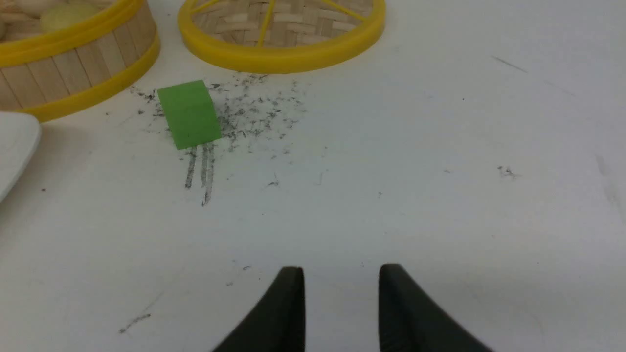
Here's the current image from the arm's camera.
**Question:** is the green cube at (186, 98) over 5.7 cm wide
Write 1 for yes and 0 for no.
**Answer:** 0

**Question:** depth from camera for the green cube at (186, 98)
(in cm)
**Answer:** That's 32 cm.

